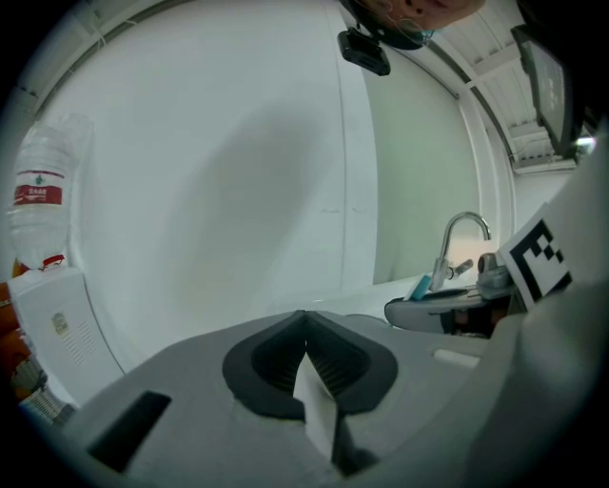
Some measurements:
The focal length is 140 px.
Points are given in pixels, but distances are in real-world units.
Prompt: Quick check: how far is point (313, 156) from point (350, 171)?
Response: 0.097m.

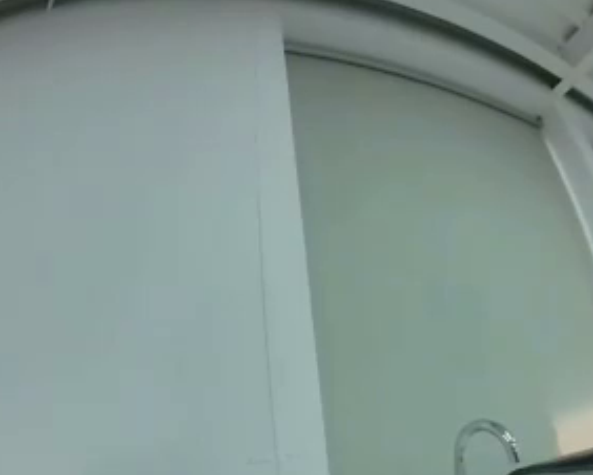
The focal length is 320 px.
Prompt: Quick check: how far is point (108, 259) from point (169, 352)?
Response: 0.236m.

